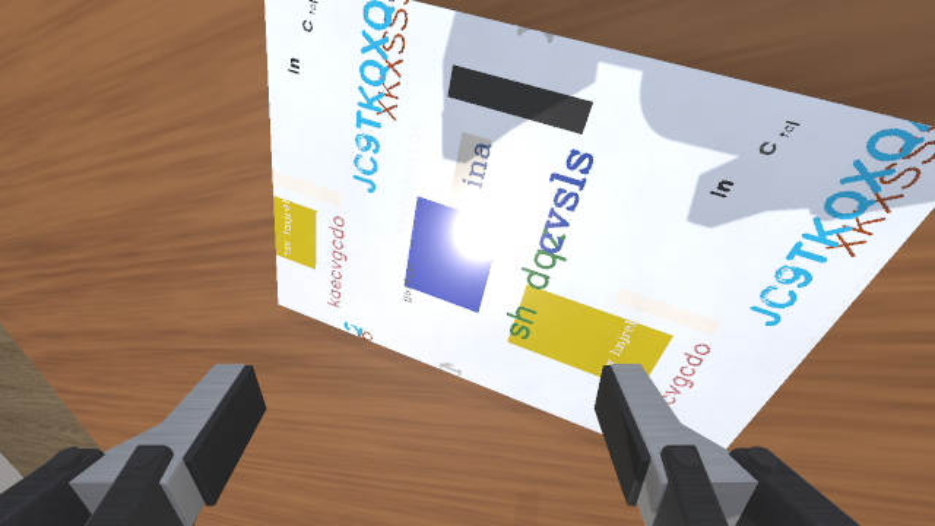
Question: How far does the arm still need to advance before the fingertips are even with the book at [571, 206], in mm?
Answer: Roughly 72 millimeters.

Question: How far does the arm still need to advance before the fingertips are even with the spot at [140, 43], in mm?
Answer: Roughly 147 millimeters.

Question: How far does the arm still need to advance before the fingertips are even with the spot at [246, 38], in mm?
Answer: Roughly 128 millimeters.

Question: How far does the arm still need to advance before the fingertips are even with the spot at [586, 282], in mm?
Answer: Roughly 68 millimeters.

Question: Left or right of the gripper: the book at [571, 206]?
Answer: That's right.

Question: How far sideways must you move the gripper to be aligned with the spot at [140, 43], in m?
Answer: Looks like 0.149 meters left.

